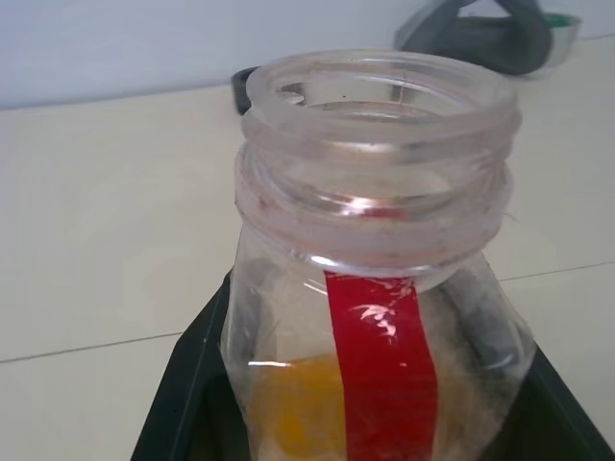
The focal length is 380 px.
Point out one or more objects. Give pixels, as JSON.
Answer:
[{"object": "red label strip", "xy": [383, 376]}]

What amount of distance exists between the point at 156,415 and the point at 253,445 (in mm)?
20

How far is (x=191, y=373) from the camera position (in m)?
0.062

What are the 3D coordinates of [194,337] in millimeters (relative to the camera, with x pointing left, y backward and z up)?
(21, -69, -19)

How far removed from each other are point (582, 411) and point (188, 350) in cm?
6.8

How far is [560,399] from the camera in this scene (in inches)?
2.47

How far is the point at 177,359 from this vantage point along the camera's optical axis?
6.6 centimetres

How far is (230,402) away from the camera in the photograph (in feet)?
0.211

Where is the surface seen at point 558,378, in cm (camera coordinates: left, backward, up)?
(-4.6, -6.8, -2.7)

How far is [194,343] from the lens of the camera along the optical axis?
6.8 cm

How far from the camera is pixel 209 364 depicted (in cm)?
6.3

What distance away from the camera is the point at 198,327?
2.80 inches

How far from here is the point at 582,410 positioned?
2.47 inches
